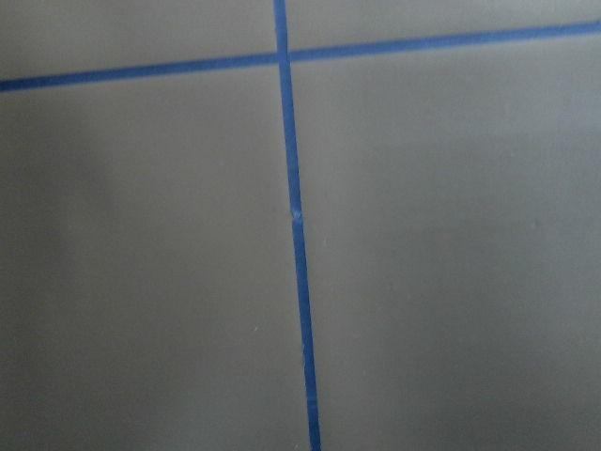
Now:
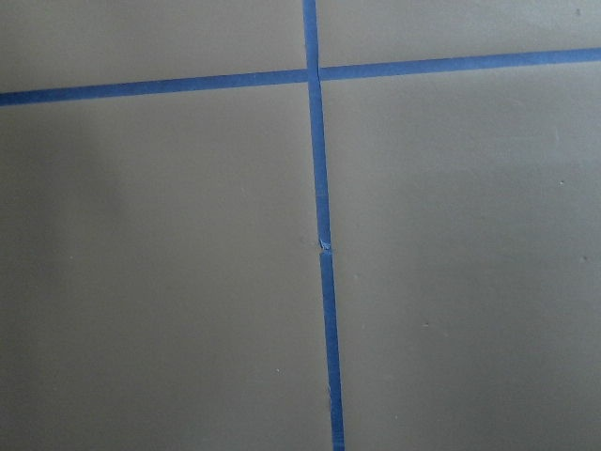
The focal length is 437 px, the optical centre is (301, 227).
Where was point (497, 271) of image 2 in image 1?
[455, 235]
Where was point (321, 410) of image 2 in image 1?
[296, 365]
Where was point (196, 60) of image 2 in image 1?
[178, 47]
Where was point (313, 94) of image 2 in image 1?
[283, 75]
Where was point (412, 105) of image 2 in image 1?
[373, 84]
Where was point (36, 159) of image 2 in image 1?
[37, 138]
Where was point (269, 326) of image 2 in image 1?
[247, 288]
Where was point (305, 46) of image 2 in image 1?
[275, 32]
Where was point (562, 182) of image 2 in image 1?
[514, 152]
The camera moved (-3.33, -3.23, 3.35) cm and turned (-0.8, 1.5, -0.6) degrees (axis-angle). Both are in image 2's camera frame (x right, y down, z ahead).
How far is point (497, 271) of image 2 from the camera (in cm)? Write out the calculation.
Same point in image 1: (455, 235)
Lens distortion: small
With the camera's turn undone = (455, 235) rotated by (0.8, -1.5, 0.6) degrees = (442, 230)
Parallax in x = 442 − 497 = -55 px
Pixels from centre = 442 − 301 = 141 px
Depth = (focal length × move right − pixels from centre × move ahead) / parallax = (437 × (-3.33) − 141 × 3.35) / (-55) = (-1455.21 − 472.35) / (-55) = -1927.56 / (-55) = 35.0 cm
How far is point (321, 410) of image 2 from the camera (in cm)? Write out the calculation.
Same point in image 1: (296, 365)
Lens distortion: small
With the camera's turn undone = (296, 365) rotated by (0.8, -1.5, 0.6) degrees = (283, 358)
Parallax in y = 358 − 410 = -52 px
Pixels from centre = 358 − 227 = 131 px
Depth = (focal length × move down − pixels from centre × move ahead) / parallax = (437 × (-3.23) − 131 × 3.35) / (-52) = (-1411.51 − 438.85) / (-52) = -1850.36 / (-52) = 35.6 cm
